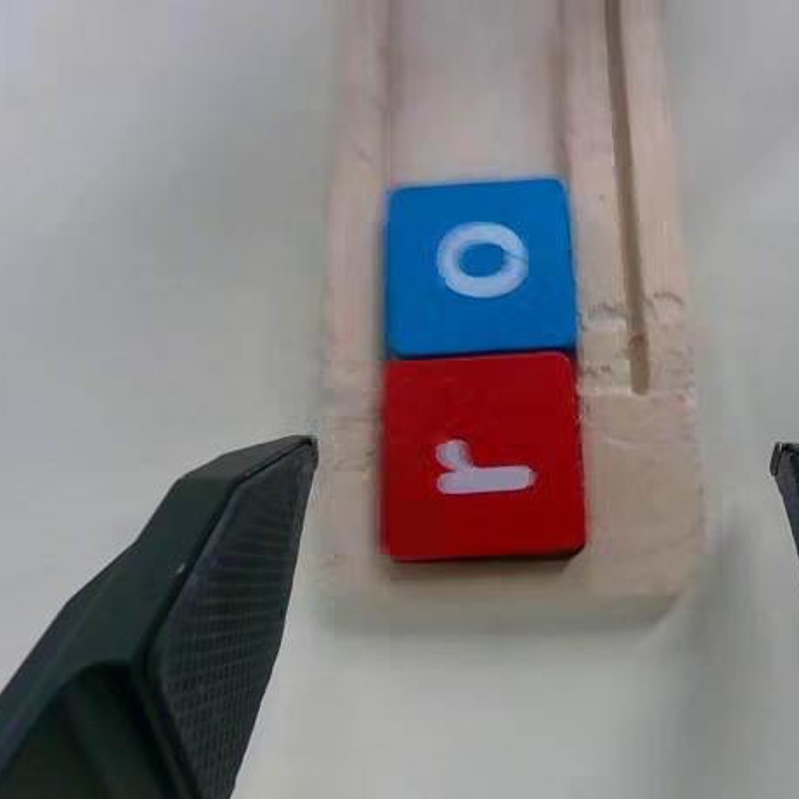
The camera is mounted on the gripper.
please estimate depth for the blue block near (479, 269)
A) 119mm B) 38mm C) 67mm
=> A
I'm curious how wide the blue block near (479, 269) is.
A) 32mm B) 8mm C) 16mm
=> A
